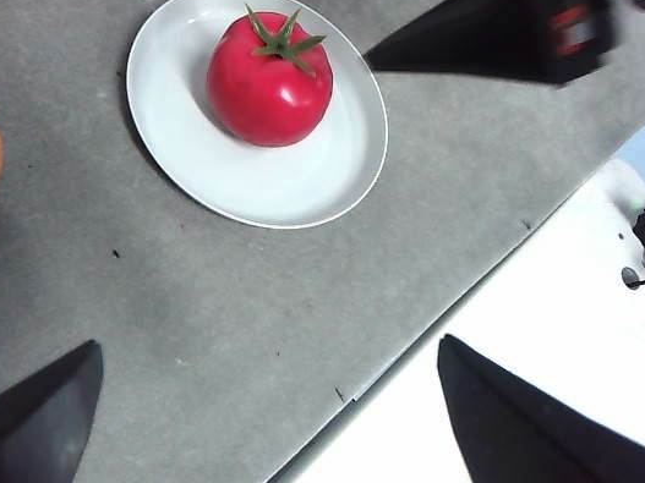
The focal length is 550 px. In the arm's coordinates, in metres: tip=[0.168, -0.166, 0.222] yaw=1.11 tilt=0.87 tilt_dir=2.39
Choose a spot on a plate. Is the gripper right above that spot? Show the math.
Plate: at (179, 122)
Going straight down, the gripper lands at: (154, 438)
Gap right in the picture ≈ -0.004 m
Gap up in the picture ≈ 0.192 m
Picture right, in the arm's axes = (cos(yaw), sin(yaw)) = (cos(1.11), sin(1.11)) = (0.445, 0.896)
Picture up, in the arm's axes = (-sin(yaw), cos(yaw)) = (-0.896, 0.445)
Move = gap right * picture right + gap up * picture up = -0.004 * (0.445, 0.896) + 0.192 * (-0.896, 0.445) = (-0.174, 0.082) m
Goal = tip + move = (0.168, -0.166) + (-0.174, 0.082) = (-0.006, -0.084) m
Length of the move = sqrt((-0.174)^2 + 0.082^2) = 0.192 m
Lined up (within 0.02 m)? 0.192 >= 0.02, so no
